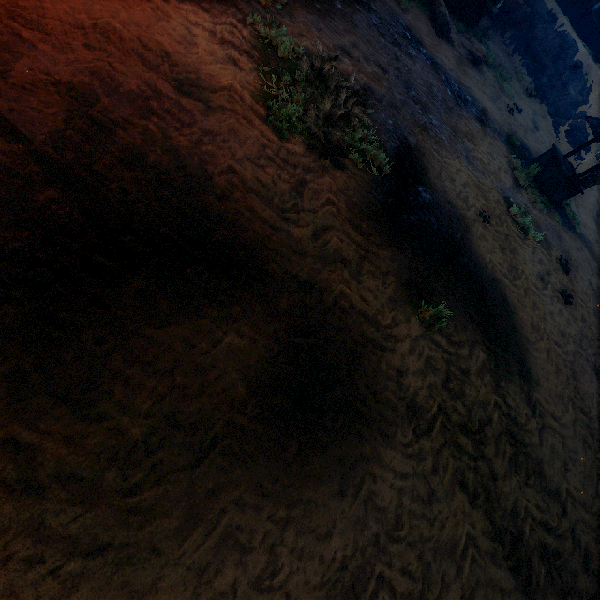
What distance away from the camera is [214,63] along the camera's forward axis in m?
3.99

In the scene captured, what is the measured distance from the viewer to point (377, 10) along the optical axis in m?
8.14

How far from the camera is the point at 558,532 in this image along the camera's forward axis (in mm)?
4352

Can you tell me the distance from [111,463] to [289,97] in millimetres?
4930

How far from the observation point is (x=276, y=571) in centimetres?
234

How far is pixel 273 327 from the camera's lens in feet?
10.0

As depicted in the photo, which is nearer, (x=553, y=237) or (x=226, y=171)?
(x=226, y=171)

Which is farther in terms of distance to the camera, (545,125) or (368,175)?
(545,125)

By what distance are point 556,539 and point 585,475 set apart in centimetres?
181

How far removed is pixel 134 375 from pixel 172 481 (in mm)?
833

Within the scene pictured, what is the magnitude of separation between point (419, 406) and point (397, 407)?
42 cm

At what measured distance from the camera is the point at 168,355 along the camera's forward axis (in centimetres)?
249

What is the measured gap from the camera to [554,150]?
10.5 meters

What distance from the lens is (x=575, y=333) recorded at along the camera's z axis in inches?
293

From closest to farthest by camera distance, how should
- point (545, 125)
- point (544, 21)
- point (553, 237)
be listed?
1. point (553, 237)
2. point (545, 125)
3. point (544, 21)

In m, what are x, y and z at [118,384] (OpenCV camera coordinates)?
(-1.36, 0.63, 2.24)

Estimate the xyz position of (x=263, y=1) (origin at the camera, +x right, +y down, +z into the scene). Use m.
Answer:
(-0.62, -5.12, 5.15)

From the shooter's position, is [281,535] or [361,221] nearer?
[281,535]

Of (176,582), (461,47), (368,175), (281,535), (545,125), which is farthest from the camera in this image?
(545,125)

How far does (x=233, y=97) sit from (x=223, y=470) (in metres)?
4.36

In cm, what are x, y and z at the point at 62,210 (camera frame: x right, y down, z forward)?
(-195, -73, 246)

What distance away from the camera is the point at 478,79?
11375 mm

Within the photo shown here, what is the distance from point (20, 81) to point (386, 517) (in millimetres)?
5264
